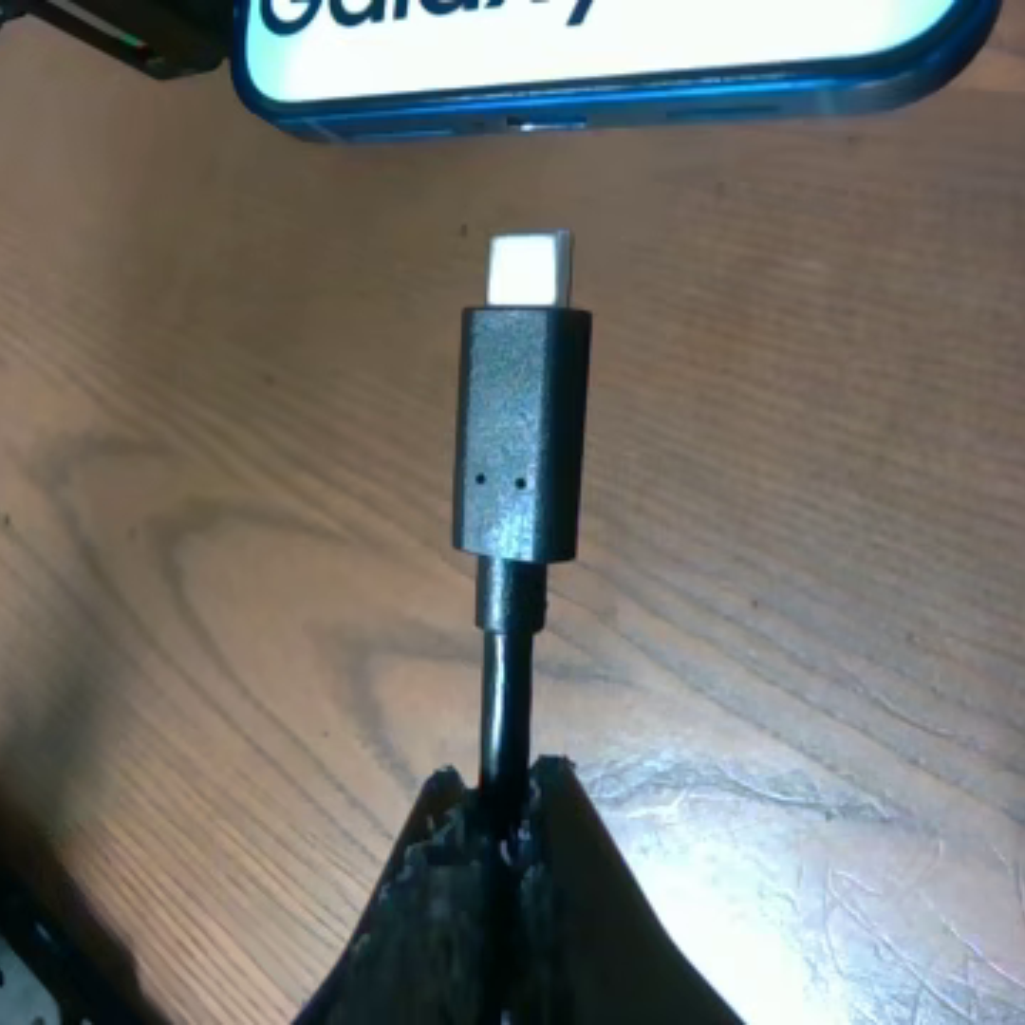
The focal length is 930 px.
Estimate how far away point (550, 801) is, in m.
0.083
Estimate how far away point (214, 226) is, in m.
0.394
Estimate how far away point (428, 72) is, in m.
0.090
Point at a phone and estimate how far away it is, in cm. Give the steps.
Position in the image: (360, 69)
Endpoints: (234, 71), (960, 71)
Size in pixels = 960 - 234 = 726 px
Actual size: about 7.0 cm
Distance from the camera = focal length * actual size / size in pixels = 930 * 7.0 / 726 = 9.0 cm
